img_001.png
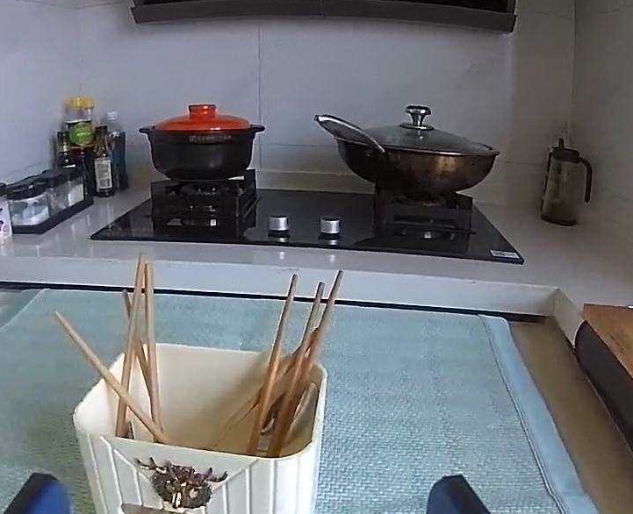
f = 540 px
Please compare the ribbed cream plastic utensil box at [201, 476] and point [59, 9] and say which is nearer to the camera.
Of the ribbed cream plastic utensil box at [201, 476] and point [59, 9], the one in front from the camera's view is the ribbed cream plastic utensil box at [201, 476].
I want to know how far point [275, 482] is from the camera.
From the lens, point [275, 482] is about 0.302m away.
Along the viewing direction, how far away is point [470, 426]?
In camera coordinates, point [470, 426] has a depth of 0.540m.
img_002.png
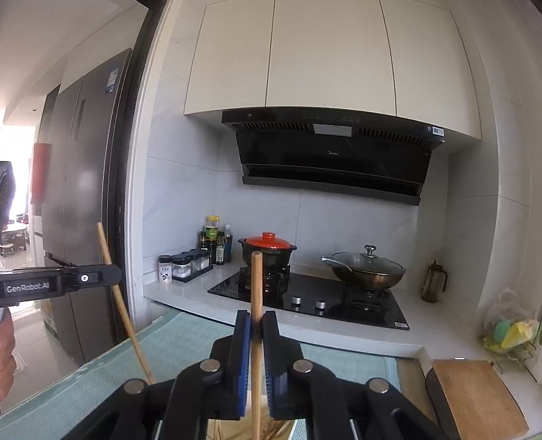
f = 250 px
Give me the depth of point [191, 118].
From where the picture was taken, point [191, 118] is about 1.059m away.
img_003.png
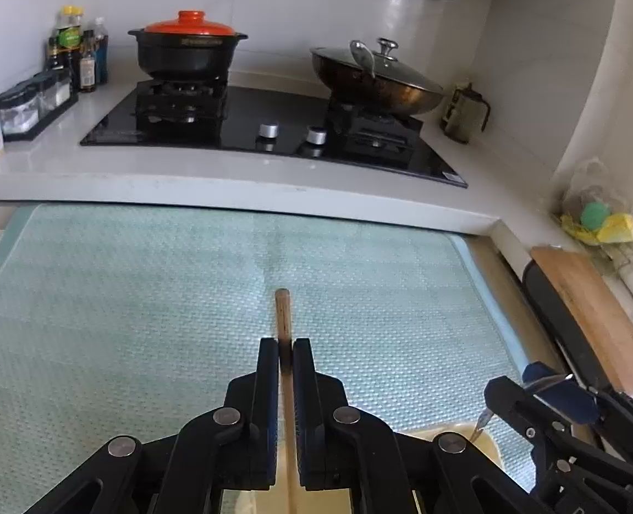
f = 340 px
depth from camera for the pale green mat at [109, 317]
Measured from the camera, the pale green mat at [109, 317] is 0.315m away.
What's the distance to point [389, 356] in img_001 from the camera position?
Measured from the camera, point [389, 356] in img_001 is 0.679m away.
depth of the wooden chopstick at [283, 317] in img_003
The wooden chopstick at [283, 317] in img_003 is at a depth of 0.134m.
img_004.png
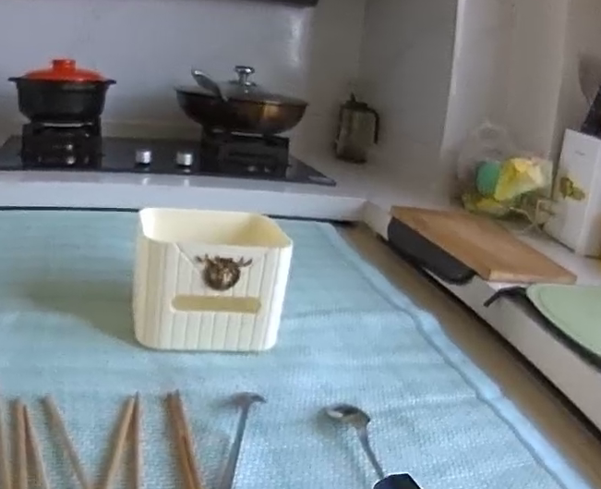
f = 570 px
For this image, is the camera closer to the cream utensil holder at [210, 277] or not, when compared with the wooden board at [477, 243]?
yes
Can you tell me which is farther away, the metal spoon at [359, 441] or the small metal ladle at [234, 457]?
Between the metal spoon at [359, 441] and the small metal ladle at [234, 457], the object deeper in the scene is the metal spoon.
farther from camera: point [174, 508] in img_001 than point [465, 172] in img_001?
no
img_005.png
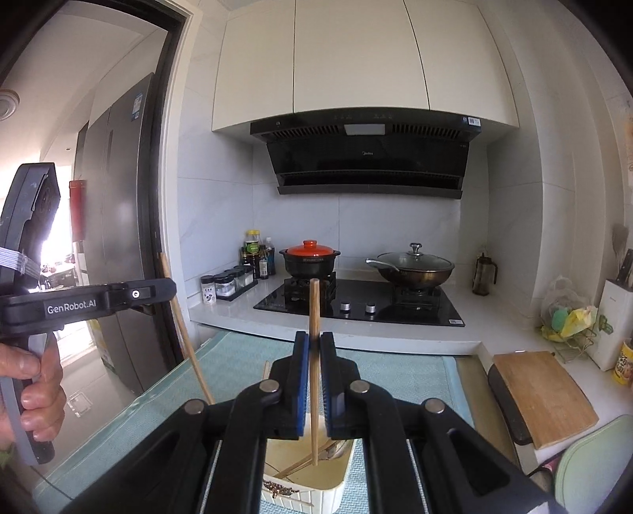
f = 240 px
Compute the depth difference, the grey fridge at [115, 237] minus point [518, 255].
Subtracting the depth of point [518, 255] from that of the grey fridge at [115, 237] gives 0.175m.
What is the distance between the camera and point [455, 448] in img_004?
Point [455, 448] in img_004 has a depth from the camera of 0.534m.
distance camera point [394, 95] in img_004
Point [394, 95] in img_004 lies at roughly 1.535m from the camera.
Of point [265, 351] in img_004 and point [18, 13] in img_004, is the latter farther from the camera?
yes
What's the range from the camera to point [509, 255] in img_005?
Point [509, 255] in img_005 has a depth from the camera of 0.764m.
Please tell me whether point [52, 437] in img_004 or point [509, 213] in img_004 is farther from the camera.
Of point [52, 437] in img_004 and point [509, 213] in img_004, the one sitting further away is point [509, 213] in img_004.
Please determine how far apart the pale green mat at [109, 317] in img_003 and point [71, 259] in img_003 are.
Taking depth into account, the pale green mat at [109, 317] in img_003 and point [71, 259] in img_003 are 0.114m apart.
